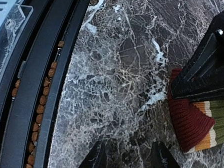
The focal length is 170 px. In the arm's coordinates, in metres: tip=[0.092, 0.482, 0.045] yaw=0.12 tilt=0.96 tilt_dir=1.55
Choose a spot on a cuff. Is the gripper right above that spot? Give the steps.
Cuff: pixel (189, 123)
Spot straight below the gripper: (121, 147)
Error right in the picture ≈ 0.053 m
Error up in the picture ≈ 0.017 m
Picture right, in the arm's axes = (cos(yaw), sin(yaw)) = (cos(0.12), sin(0.12)) = (0.993, 0.120)
Picture up, in the arm's axes = (-sin(yaw), cos(yaw)) = (-0.120, 0.993)
Move = error right × picture right + error up × picture up = 0.053 × (0.993, 0.120) + 0.017 × (-0.120, 0.993) = (0.051, 0.023) m
Goal = tip + move = (0.092, 0.482) + (0.051, 0.023) = (0.143, 0.505) m
Length of the move = √(0.051² + 0.023²) = 0.056 m
Lined up (within 0.02 m)? 0.056 ≥ 0.02, so no
